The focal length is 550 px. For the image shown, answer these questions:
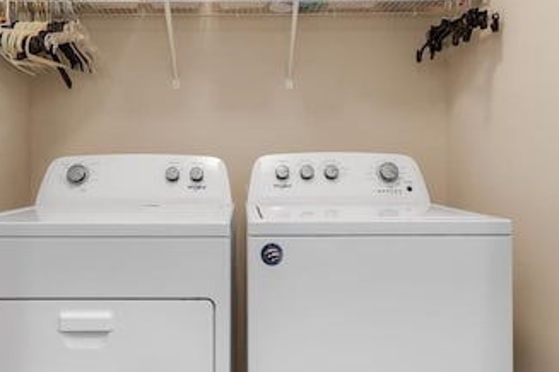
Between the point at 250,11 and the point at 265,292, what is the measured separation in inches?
48.3

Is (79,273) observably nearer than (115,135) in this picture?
Yes

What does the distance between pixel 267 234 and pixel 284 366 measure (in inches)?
12.3

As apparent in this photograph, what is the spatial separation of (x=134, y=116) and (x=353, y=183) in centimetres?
90

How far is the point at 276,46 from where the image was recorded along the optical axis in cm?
217

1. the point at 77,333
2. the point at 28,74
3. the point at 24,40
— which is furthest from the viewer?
the point at 28,74

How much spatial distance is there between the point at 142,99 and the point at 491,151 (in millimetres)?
1282

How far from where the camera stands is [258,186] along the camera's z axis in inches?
73.4

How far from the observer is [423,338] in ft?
4.35

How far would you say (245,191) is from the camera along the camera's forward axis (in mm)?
2170

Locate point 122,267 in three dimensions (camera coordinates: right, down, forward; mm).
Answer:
(-372, 191, 1285)

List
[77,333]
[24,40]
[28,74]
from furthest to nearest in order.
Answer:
[28,74], [24,40], [77,333]

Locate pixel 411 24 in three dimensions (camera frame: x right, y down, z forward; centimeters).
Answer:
(51, -63, 220)

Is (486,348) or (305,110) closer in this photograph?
(486,348)

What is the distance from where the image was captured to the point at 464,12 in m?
1.96

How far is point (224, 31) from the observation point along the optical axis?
2.15 m

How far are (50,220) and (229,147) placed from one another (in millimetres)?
925

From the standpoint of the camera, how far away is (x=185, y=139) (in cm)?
215

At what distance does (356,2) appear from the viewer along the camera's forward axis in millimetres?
1987

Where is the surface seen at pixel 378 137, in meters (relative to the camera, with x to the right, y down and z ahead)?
(0.39, -0.19, 2.20)

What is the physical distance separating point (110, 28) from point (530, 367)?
185 centimetres

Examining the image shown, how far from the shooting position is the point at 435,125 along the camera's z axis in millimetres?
2227

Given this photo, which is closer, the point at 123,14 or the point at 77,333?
the point at 77,333
